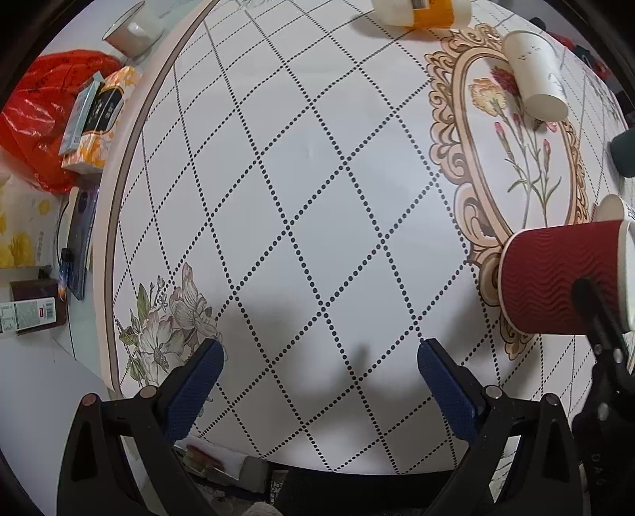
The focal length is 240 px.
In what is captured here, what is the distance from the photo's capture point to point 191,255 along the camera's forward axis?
18.5 cm

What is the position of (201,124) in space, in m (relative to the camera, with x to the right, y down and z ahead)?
(-0.111, -0.138, 0.181)

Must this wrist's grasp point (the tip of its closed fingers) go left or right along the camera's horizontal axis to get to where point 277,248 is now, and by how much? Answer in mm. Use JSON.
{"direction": "left", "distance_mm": 30}

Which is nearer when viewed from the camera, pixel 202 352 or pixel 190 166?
pixel 202 352

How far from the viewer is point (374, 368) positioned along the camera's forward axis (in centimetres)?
16.9

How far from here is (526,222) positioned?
149 mm

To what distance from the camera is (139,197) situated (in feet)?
0.63

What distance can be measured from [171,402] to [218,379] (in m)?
0.14

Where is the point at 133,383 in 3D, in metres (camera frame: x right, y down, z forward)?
(-0.220, 0.135, 0.202)

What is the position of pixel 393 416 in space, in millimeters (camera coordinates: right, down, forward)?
(61, 121, 168)

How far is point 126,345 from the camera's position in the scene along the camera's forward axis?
7.94 inches

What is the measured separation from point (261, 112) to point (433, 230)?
0.17 meters

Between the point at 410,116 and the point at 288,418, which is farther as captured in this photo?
the point at 288,418

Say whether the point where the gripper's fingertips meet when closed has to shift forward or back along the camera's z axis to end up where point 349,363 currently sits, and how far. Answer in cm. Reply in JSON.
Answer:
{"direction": "forward", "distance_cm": 4.1}

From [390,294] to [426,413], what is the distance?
4.38 inches

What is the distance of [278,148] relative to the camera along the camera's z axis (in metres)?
0.17

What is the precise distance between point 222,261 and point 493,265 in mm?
213

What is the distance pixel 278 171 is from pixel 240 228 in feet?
0.17

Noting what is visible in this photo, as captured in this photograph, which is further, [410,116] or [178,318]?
[178,318]

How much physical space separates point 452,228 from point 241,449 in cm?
27.5

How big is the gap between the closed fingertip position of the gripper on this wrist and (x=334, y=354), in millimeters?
52

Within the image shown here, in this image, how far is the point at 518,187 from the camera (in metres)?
0.15

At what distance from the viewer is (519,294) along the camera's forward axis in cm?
12.7

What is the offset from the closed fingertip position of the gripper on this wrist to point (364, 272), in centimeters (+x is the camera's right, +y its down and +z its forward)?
(3.2, -3.3, 3.8)

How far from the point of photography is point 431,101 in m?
0.15
